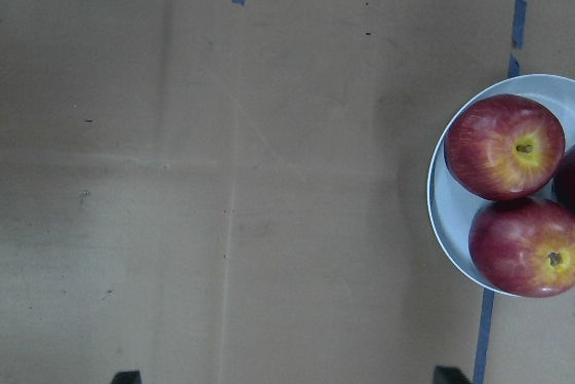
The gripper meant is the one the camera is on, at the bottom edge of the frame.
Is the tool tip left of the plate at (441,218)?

Yes

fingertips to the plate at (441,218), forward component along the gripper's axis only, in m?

0.248 m

